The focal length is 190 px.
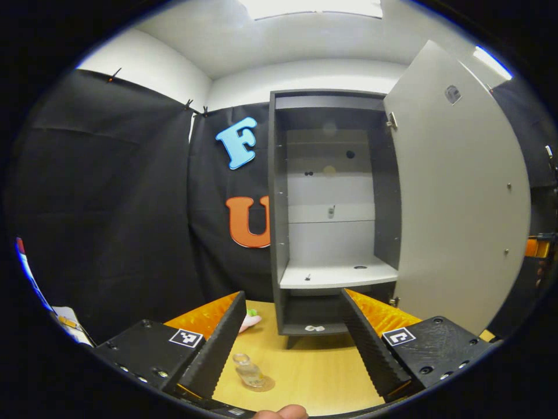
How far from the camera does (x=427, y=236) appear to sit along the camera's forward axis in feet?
0.932

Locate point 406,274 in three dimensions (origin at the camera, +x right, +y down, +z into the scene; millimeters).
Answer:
(310, 184, 352)

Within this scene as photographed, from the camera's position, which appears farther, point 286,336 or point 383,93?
point 286,336

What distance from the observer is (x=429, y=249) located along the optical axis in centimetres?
27.1

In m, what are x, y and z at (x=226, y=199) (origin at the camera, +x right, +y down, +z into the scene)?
(-0.284, -0.059, 0.973)

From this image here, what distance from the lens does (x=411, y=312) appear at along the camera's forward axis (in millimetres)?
285

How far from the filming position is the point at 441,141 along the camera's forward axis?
0.213 metres

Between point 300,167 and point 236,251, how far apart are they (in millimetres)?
580

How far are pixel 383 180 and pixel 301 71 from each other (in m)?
1.263

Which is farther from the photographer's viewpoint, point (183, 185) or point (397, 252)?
point (183, 185)

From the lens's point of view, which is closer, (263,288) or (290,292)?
(290,292)

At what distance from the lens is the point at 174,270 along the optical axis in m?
0.845

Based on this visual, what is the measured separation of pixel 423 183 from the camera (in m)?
0.300

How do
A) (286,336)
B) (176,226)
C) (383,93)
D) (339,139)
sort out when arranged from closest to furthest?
(383,93) → (286,336) → (339,139) → (176,226)

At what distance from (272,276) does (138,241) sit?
72.4cm

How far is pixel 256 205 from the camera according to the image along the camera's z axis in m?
0.942

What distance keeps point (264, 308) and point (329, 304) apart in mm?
382

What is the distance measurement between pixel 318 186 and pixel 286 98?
1.271ft

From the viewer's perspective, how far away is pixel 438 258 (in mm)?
236

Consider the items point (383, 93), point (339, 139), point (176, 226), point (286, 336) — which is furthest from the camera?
point (176, 226)

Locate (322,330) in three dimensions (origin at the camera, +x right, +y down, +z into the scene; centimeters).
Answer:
(12.0, 40.9, 43.1)

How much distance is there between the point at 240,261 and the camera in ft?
3.070

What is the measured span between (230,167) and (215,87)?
1074 mm
